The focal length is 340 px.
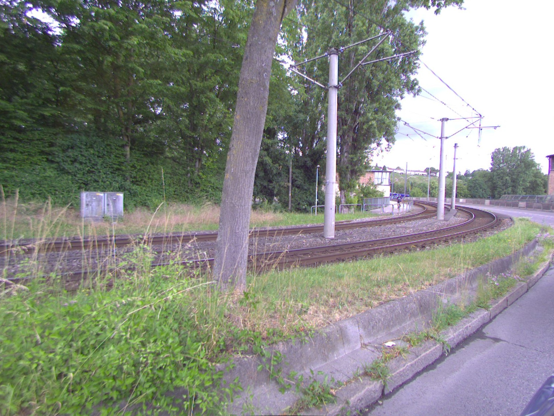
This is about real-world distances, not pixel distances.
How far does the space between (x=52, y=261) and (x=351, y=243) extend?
8.03m

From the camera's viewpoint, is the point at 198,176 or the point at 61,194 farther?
the point at 198,176

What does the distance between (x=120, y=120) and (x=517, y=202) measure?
54.9m

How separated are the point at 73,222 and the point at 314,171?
22370 millimetres

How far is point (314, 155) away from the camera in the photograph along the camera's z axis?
31.0m

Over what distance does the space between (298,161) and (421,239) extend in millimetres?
19054

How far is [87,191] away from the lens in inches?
618

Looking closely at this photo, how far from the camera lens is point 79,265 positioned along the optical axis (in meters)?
6.93

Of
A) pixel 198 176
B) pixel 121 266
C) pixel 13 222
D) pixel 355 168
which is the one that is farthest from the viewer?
pixel 355 168

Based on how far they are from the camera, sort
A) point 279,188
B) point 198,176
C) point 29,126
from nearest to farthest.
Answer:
point 29,126 → point 198,176 → point 279,188

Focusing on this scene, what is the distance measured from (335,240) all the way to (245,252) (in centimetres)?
382

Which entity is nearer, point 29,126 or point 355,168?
point 29,126

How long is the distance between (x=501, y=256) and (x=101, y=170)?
15.5m

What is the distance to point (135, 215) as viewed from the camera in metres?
14.3

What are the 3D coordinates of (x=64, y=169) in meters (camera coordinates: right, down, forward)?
(-9.10, -1.59, 14.99)

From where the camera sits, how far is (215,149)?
759 inches

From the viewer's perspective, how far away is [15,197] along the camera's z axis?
1399 cm

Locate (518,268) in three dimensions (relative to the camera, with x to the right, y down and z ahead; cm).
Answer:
(444, 107, 619)

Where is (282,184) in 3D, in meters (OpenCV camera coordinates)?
(0.47, -1.86, 27.79)

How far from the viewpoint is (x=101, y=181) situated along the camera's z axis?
1591 cm

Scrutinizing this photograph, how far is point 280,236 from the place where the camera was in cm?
1176

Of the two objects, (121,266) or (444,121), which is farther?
(444,121)

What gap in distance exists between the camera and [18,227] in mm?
11404
